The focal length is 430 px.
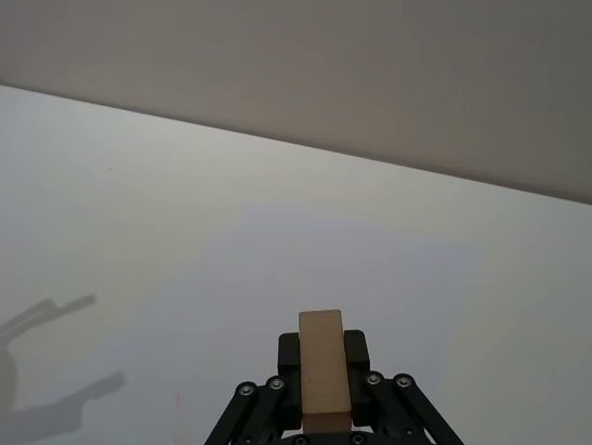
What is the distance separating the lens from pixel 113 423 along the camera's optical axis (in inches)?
9.33

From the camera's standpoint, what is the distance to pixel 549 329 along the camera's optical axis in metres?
0.27

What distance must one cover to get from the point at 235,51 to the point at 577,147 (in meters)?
0.36

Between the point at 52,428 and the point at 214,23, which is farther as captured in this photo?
the point at 214,23

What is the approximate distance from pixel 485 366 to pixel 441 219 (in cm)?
14.7

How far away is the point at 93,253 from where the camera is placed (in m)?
0.36

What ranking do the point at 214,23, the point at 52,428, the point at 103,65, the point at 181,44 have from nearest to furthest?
the point at 52,428, the point at 214,23, the point at 181,44, the point at 103,65

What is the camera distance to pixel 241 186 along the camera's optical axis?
1.412ft

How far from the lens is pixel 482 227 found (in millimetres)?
357

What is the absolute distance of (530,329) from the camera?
0.27 meters

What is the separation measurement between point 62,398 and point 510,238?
0.34m

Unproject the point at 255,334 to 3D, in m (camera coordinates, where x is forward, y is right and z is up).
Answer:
(0.285, -0.027, -0.075)

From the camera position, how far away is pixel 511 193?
395 mm

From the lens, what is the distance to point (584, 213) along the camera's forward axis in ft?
1.19

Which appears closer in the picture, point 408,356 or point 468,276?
point 408,356

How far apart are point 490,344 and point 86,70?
613mm

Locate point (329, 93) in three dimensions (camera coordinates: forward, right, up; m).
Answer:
(0.452, 0.036, 0.135)

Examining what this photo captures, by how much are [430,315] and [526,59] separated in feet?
0.75

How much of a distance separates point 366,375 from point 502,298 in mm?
192

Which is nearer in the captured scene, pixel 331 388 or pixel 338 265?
pixel 331 388

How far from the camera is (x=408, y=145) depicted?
0.44m

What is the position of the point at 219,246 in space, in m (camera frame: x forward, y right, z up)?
(0.360, -0.064, -0.020)

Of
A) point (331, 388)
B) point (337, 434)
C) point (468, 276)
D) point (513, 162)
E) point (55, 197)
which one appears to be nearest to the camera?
point (337, 434)
